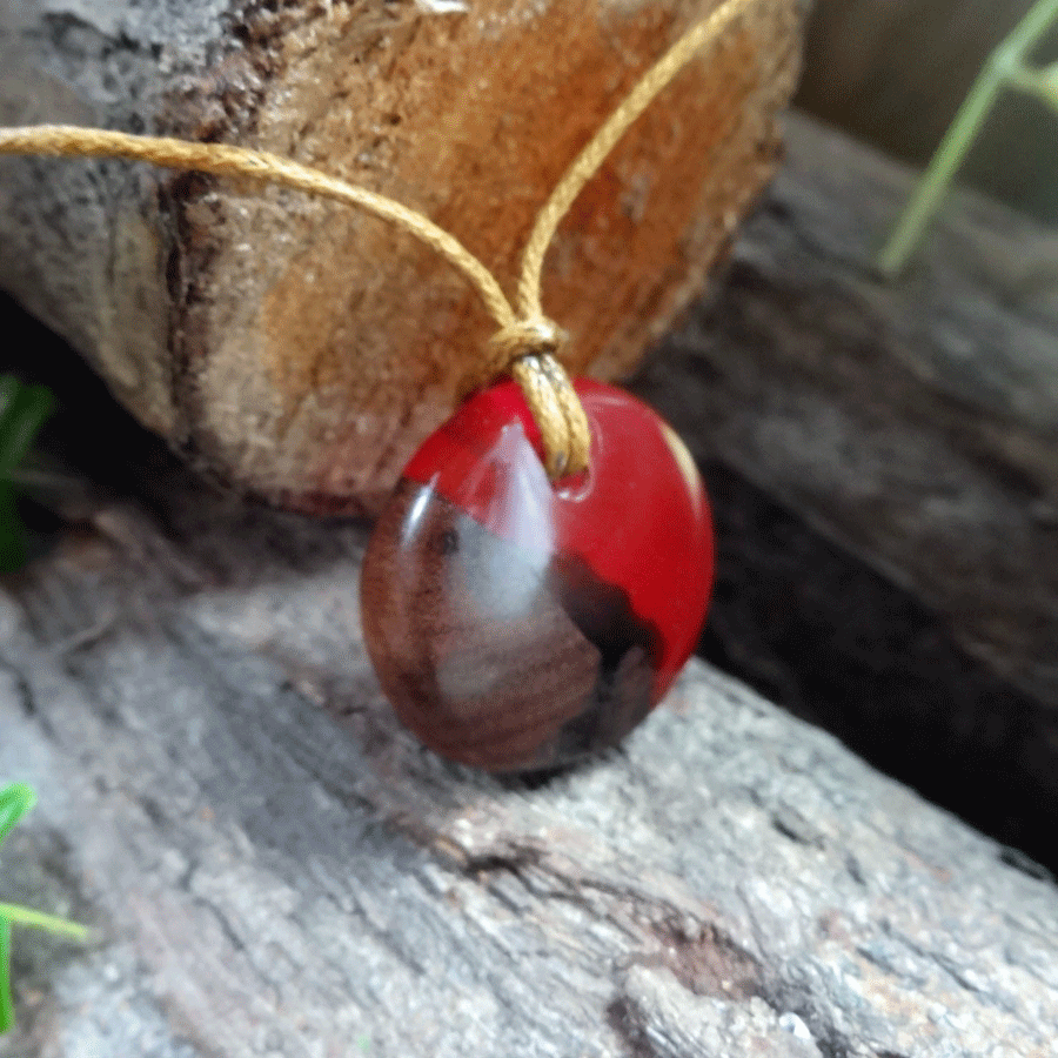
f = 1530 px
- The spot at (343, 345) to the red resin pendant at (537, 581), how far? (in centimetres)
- 2.7 cm
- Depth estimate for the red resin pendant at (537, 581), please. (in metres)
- 0.107 m
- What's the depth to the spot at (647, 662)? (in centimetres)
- 11.4 cm
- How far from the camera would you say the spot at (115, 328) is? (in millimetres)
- 122 mm
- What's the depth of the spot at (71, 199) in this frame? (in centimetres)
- 11.7 cm
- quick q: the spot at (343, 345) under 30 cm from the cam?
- yes
